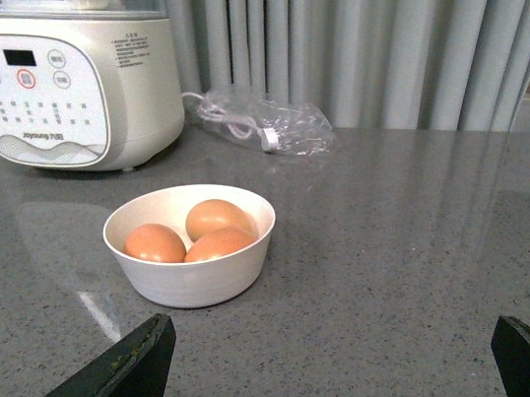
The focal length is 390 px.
For alignment with the white egg cooker at (80,91), is a left correction of the hand required?
yes
How far is the white bowl at (202,283) laterally from where the fingertips are?
6.5cm left
how far till the fingertips are even with the white bowl at (202,283)
12.1cm
Would the white egg cooker at (80,91) remain out ahead of the end effector after it moves 52cm forward?
no
